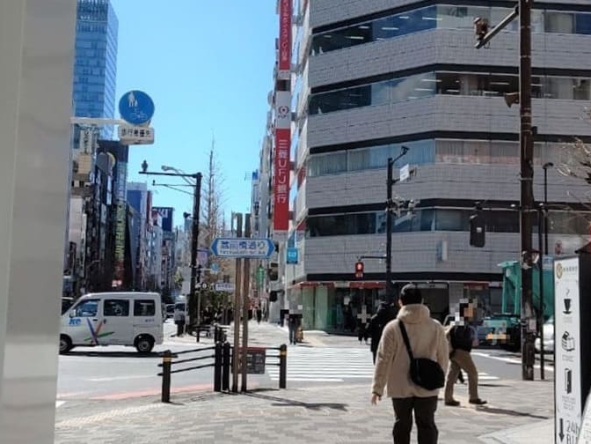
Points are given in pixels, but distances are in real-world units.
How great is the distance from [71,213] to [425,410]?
5922 centimetres

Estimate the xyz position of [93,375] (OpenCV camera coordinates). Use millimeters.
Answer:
(-4755, 3623, 17411)

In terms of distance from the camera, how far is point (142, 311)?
24.4 m

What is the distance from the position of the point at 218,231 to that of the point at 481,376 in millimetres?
25561

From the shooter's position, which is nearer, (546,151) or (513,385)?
(513,385)

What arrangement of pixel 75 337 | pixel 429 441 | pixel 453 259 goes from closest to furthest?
1. pixel 429 441
2. pixel 75 337
3. pixel 453 259

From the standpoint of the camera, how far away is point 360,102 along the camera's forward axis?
44896mm

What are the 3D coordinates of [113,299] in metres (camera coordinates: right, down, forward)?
(-5.99, 2.53, 24.26)

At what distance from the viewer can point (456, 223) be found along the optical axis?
41088mm

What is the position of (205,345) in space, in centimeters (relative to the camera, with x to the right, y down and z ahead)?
(-360, 495, 2937)

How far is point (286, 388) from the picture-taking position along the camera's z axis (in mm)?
14367

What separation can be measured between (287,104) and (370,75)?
1464 centimetres

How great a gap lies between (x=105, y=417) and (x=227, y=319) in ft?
112

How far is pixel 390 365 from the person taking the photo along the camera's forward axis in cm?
629

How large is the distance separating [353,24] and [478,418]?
38201 millimetres

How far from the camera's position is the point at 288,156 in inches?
2098

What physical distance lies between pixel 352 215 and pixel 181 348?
1914 cm

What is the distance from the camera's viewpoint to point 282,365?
45.8ft

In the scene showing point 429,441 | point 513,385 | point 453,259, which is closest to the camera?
point 429,441

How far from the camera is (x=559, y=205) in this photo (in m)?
41.5

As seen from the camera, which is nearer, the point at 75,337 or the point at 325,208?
the point at 75,337

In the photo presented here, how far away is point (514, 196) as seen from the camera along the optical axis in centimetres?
4174
